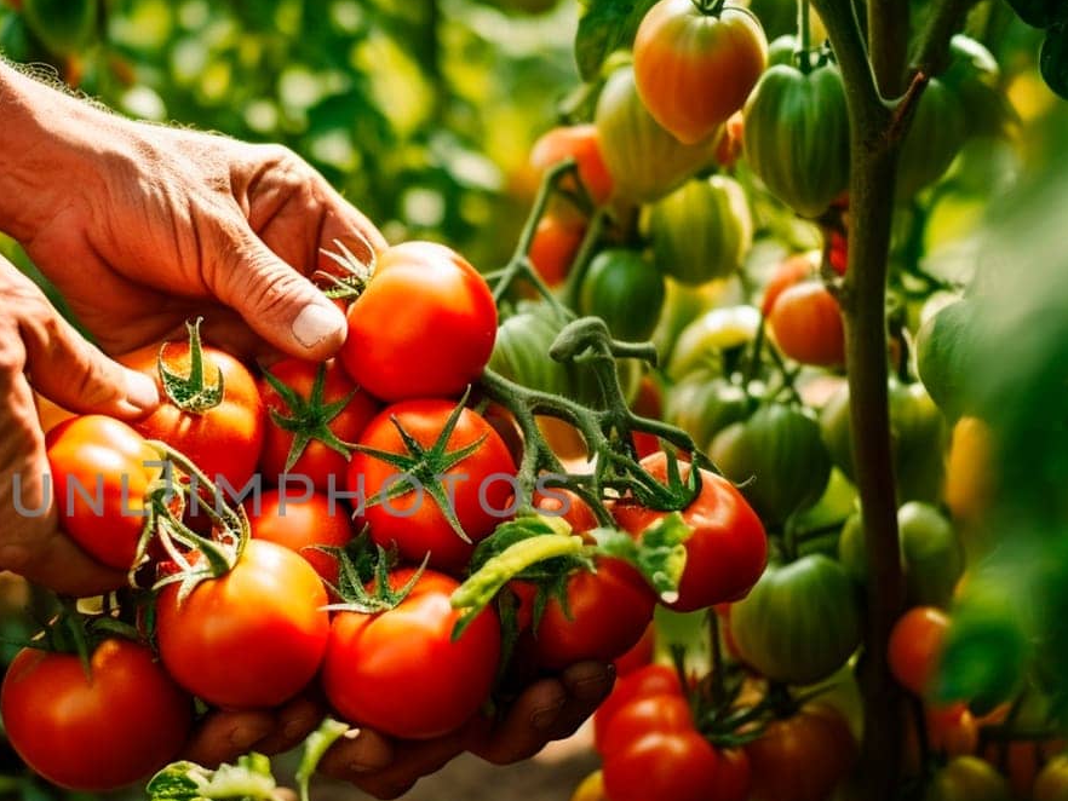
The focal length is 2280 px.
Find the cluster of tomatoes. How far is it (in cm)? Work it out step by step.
Position in the image: (334, 540)
Edges: (9, 673), (735, 487)
Size in the image = √((735 - 9)² + (673 - 487)²) = 749 px
Real size ≈ 26.1 cm
Depth = focal length × real size / size in the image = 2280 × 26.1 / 749 = 79.4 cm
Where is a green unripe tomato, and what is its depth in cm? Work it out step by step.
Position in the image: (801, 137)
Edges: (791, 67), (810, 217)
Size in the image = √((810 - 791)² + (217 - 67)²) = 151 px
Real size ≈ 5.6 cm
Depth = focal length × real size / size in the image = 2280 × 5.6 / 151 = 84.6 cm
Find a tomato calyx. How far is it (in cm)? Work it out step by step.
Position in the image: (425, 466)
Edges: (373, 506), (468, 392)
Size in the image = √((468 - 373)² + (506 - 392)²) = 148 px
Real size ≈ 5.2 cm
Depth = focal length × real size / size in the image = 2280 × 5.2 / 148 = 80.1 cm
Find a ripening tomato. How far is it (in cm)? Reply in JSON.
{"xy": [93, 715], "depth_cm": 77.4}
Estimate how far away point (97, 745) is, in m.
0.77
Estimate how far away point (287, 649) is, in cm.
76.3
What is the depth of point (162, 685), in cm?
78.7
